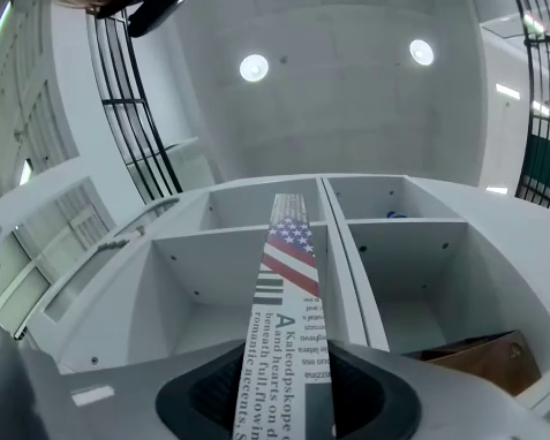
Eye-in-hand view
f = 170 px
> What's the distance between the divider at (352, 262) and the spot at (232, 287)?
Estimated: 31.1cm.
> The divider at (352, 262) — depth?
Close to 20.5cm.
> From the camera's point of view, is the spot at (228, 296) or the spot at (291, 278) farther away?
The spot at (228, 296), by depth.
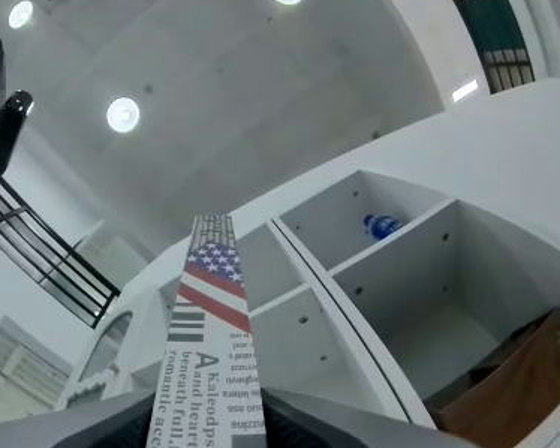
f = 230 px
> What's the distance between the spot at (319, 300) and the spot at (408, 411)?
Estimated: 15.7cm.
> The spot at (90, 119) — depth?
Close to 300.2cm.
> From the camera's point of view, is the spot at (408, 411) or the spot at (390, 114) farther away?
The spot at (390, 114), by depth.
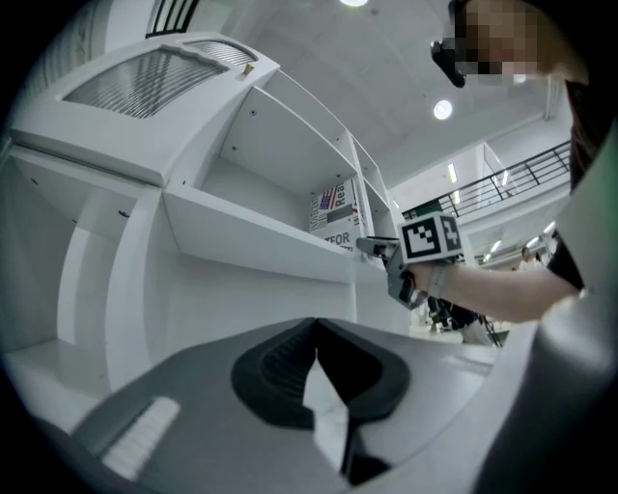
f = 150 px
> What's the distance between the book at (333, 221) and the spot at (274, 114)?
Estimated: 33.0cm.
> The spot at (283, 315) — depth?
Close to 41.1cm.
> From the camera's point of view, is the spot at (414, 242) or the book at (333, 221) farther away?
The book at (333, 221), by depth.
